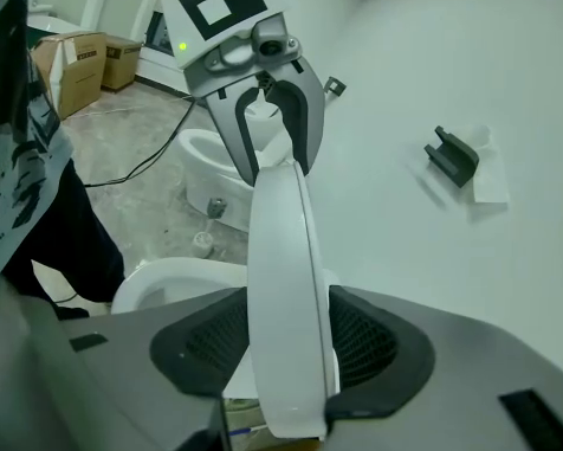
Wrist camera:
[request] 20 centimeters: is the black bracket at [457, 154] farther than that from the camera? Yes or no?
[reply] Yes.
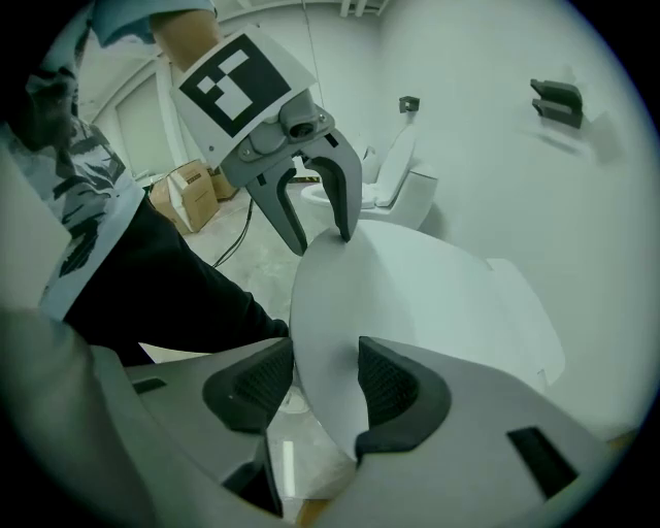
[request] 20 centimeters: is the spot at pixel [282, 223] farther than that from the camera? Yes or no?
[reply] No.
